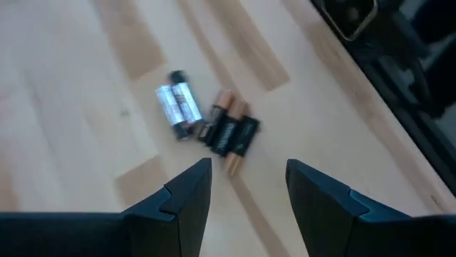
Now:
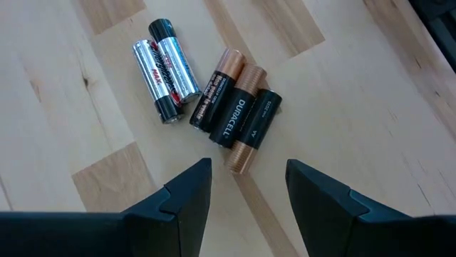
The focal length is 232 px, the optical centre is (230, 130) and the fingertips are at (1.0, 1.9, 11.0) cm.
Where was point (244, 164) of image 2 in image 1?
[234, 168]
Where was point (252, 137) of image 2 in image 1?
[239, 149]
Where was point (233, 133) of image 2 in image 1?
[226, 147]
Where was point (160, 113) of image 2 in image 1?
[175, 134]
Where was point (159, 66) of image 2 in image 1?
[174, 102]
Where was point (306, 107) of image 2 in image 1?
[278, 127]
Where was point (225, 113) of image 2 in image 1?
[220, 133]
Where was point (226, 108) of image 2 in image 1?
[221, 130]
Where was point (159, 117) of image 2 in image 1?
[175, 137]
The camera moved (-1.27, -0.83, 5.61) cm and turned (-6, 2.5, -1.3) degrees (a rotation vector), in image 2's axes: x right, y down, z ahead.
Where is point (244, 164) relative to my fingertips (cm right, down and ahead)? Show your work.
Match in image 1: (234, 168)
Lens distortion: small
With the camera's turn undone = (234, 168) rotated by (6, -2.5, 1.3) degrees = (223, 143)
Shift in x = 223 − 244 = -21 px
Pixels from centre = 223 − 230 = -7 px
Depth = (focal length × move right − pixels from centre × move ahead) ÷ shift = (232 × (-1.27) − (-7) × 5.61) ÷ (-21) = (-294.64 − (-39.27)) ÷ (-21) = -255.37 ÷ (-21) = 12.2 cm
Right of the camera = (x − centre x) × depth ÷ focal length = (244 − 230) × 12.2 ÷ 232 = 0.7 cm
Down from the camera = (y − centre y) × depth ÷ focal length = (164 − 130) × 12.2 ÷ 232 = 1.8 cm
From the fingertips = (right, down, depth) − fingertips = (0.7, 1.8, 12.2) − (1.0, 1.9, 11.0) = (-0.3, -0.1, 1.2) cm
Is that point where the fingertips would close? maybe
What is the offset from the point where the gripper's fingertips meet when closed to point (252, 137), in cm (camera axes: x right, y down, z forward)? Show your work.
Match in image 1: (239, 149)
Lens distortion: small
With the camera's turn undone = (239, 149) rotated by (6, -2.5, 1.3) degrees = (229, 125)
Shift in x = 229 − 252 = -23 px
Pixels from centre = 229 − 230 = -1 px
Depth = (focal length × move right − pixels from centre × move ahead) ÷ shift = (232 × (-1.27) − (-1) × 5.61) ÷ (-23) = (-294.64 − (-5.61)) ÷ (-23) = -289.03 ÷ (-23) = 12.6 cm
Right of the camera = (x − centre x) × depth ÷ focal length = (252 − 230) × 12.6 ÷ 232 = 1.2 cm
Down from the camera = (y − centre y) × depth ÷ focal length = (137 − 130) × 12.6 ÷ 232 = 0.4 cm
From the fingertips = (right, down, depth) − fingertips = (1.2, 0.4, 12.6) − (1.0, 1.9, 11.0) = (0.2, -1.5, 1.6) cm
Is that point where the fingertips would close? no
